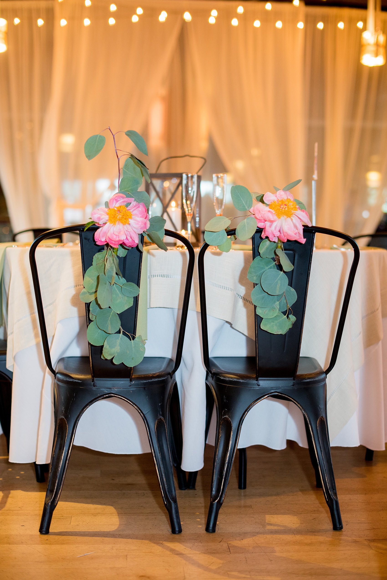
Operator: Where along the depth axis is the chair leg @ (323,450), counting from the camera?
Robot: 208 centimetres
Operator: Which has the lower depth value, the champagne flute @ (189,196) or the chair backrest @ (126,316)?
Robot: the chair backrest
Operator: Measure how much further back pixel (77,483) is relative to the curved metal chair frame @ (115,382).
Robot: 36 centimetres
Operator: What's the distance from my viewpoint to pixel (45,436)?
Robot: 230 centimetres
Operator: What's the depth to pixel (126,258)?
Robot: 198 centimetres
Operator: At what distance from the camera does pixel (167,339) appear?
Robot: 239 centimetres
